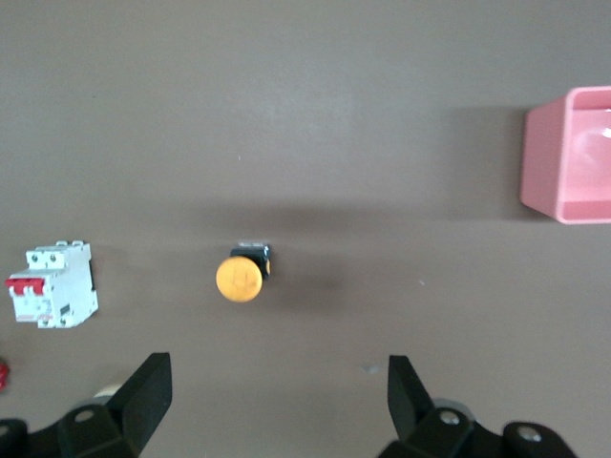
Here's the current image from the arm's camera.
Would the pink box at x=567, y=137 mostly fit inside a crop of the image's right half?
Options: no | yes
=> yes
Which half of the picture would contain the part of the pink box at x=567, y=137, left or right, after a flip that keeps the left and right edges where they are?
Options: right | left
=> right
